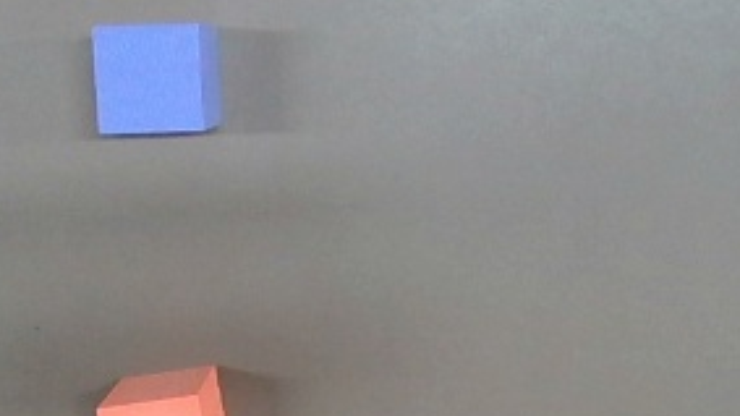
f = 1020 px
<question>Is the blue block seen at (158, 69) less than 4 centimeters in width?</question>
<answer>no</answer>
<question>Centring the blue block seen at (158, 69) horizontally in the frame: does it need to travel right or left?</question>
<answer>right</answer>
